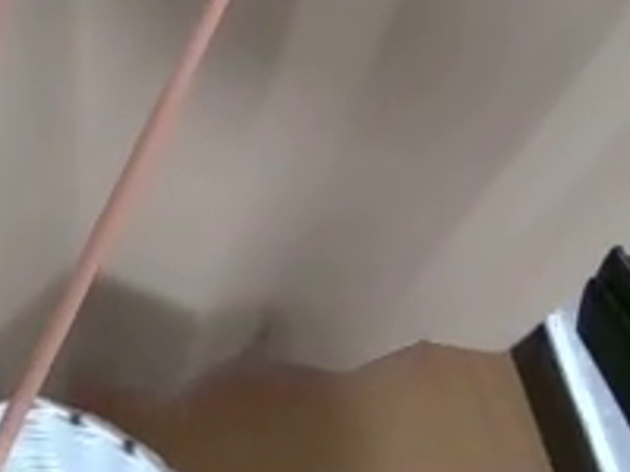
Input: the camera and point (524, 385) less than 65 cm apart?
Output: no
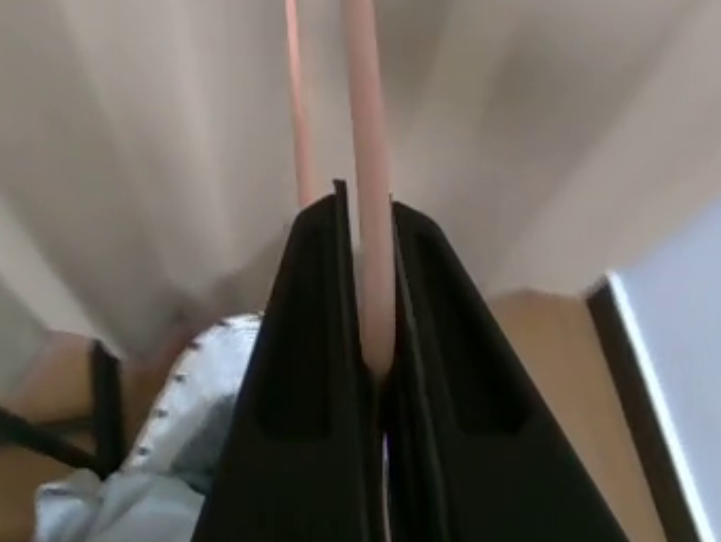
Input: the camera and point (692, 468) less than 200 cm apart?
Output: yes
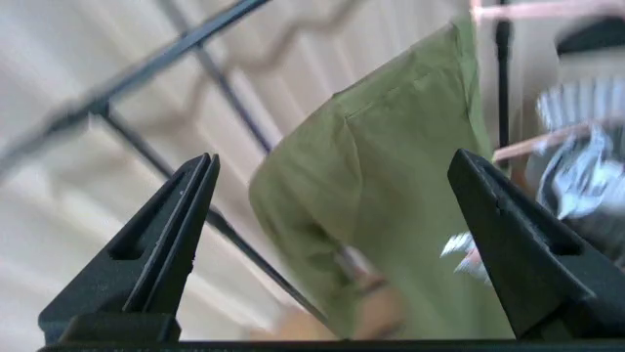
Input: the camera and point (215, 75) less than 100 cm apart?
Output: yes
